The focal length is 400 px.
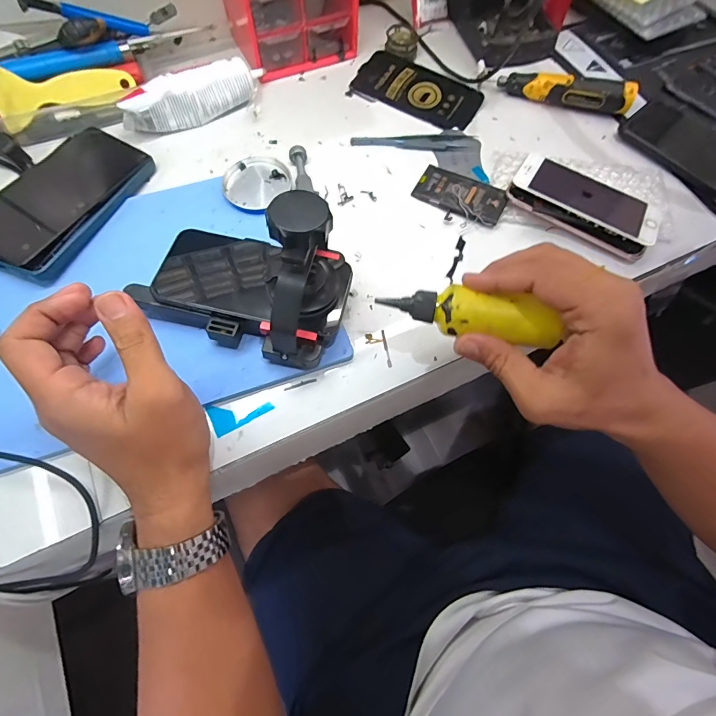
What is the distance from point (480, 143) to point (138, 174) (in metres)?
0.349

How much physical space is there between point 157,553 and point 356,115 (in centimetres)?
45.0

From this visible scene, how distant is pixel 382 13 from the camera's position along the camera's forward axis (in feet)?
1.692

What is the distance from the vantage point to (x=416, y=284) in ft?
1.152

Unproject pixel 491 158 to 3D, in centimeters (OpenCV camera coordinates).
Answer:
(13.8, -20.6, 40.9)

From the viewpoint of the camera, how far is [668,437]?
242 mm

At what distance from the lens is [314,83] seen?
0.452m

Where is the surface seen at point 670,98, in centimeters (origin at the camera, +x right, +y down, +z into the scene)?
(36.7, -30.5, 46.4)

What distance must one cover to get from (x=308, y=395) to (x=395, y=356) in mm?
78

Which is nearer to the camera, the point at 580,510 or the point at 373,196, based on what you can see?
the point at 373,196

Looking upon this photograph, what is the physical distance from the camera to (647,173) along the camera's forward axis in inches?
15.82

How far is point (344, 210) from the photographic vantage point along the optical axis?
1.257 feet

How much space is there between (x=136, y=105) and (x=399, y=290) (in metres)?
0.308

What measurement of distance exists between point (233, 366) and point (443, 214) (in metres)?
0.241

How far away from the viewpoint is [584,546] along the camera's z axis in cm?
42.3

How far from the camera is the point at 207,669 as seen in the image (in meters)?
0.230

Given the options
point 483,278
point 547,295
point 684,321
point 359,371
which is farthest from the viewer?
point 684,321

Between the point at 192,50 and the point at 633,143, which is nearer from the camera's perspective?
the point at 633,143

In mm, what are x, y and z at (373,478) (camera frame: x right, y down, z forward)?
(41, 310, 1017)

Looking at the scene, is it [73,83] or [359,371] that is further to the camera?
[73,83]

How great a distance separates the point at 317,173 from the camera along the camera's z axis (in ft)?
1.318

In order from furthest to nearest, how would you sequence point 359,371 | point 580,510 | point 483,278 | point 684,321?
point 684,321
point 580,510
point 359,371
point 483,278

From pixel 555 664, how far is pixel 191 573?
10.23 inches
